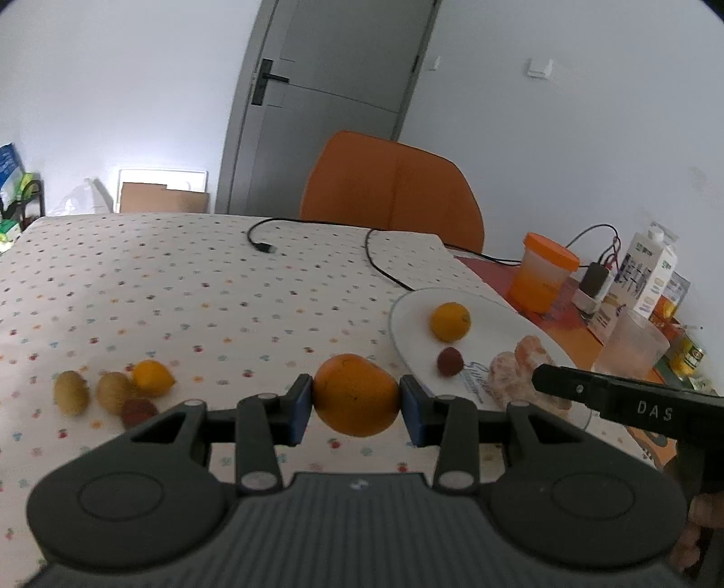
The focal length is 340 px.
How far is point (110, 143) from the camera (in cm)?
111.4
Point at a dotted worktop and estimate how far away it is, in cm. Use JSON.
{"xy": [181, 281], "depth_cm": 29.6}
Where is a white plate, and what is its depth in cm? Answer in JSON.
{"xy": [412, 312], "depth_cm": 31.0}
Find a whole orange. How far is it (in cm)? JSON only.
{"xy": [355, 395], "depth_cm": 13.0}
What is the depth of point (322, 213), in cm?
64.7
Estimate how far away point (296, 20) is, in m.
1.120
